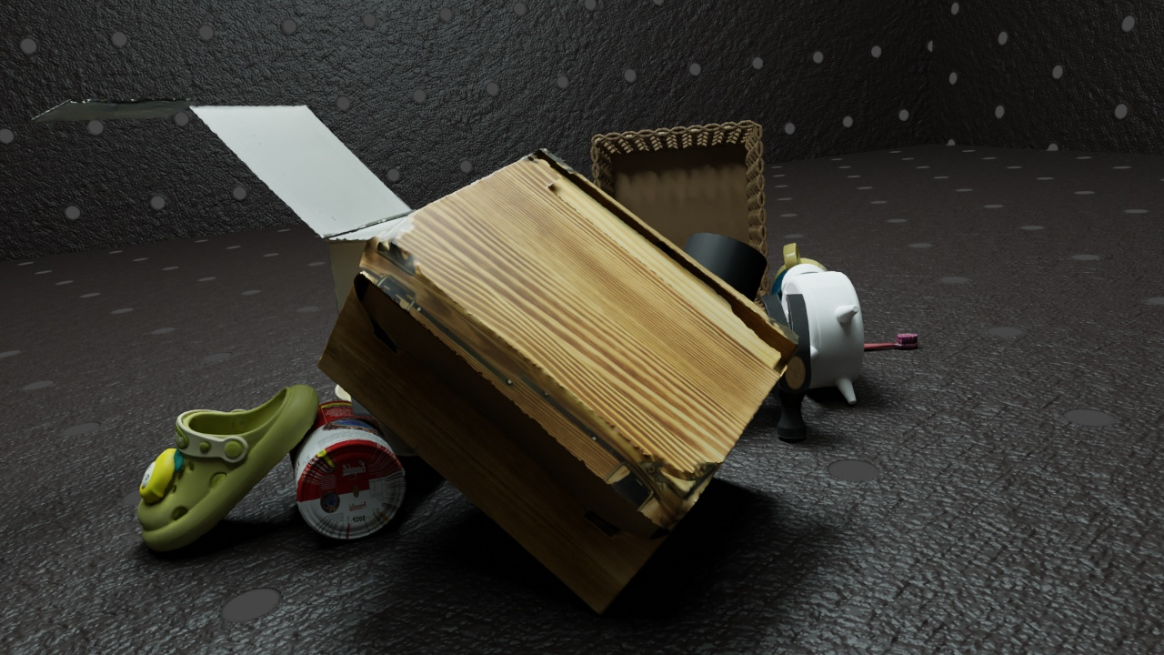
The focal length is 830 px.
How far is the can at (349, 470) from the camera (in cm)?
73.1
